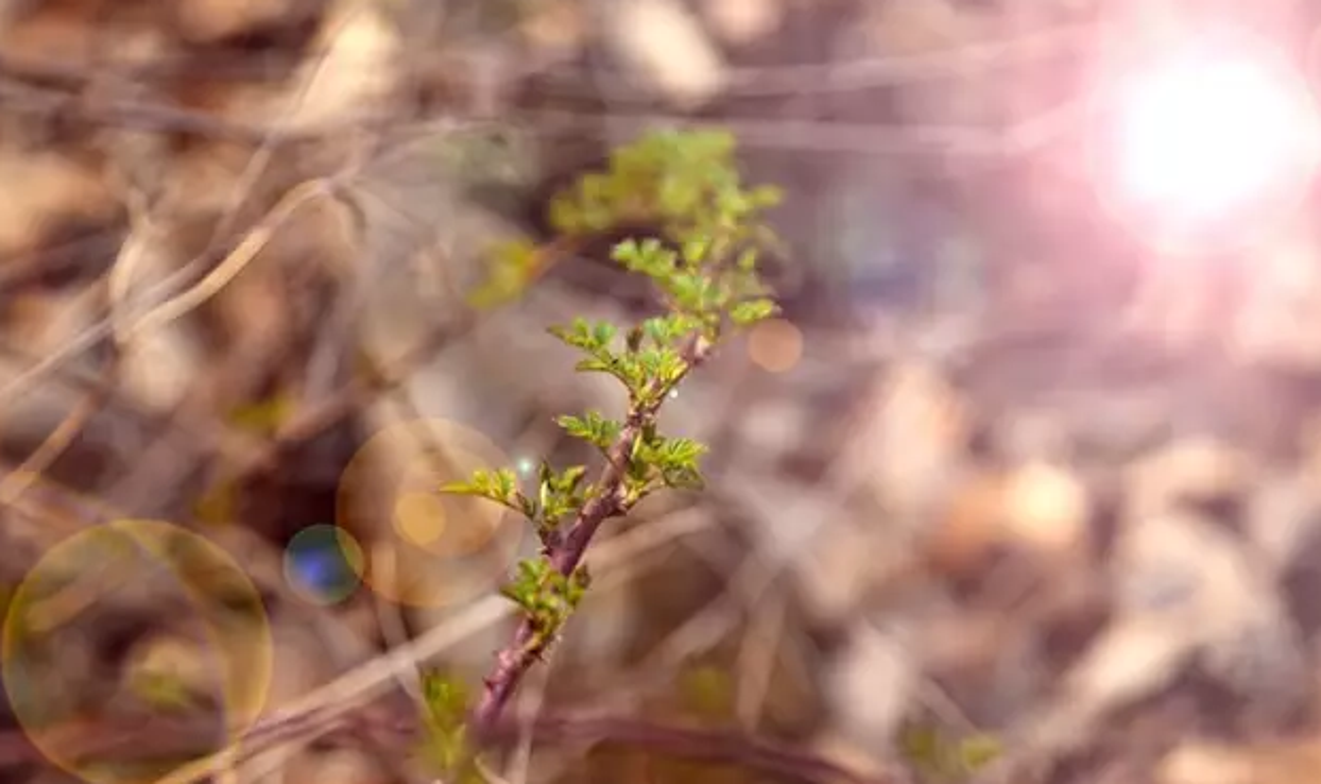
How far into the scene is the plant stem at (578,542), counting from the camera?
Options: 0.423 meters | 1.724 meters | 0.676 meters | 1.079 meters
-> 0.423 meters
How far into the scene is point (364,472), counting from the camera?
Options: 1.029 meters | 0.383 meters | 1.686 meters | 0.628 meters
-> 0.628 meters
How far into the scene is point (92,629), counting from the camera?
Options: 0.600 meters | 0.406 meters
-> 0.600 meters
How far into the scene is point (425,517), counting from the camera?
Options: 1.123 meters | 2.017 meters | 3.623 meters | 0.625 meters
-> 0.625 meters
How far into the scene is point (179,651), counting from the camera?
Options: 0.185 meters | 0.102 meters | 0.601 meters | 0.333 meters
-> 0.601 meters
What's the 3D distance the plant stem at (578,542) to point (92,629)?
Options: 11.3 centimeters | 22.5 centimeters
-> 22.5 centimeters
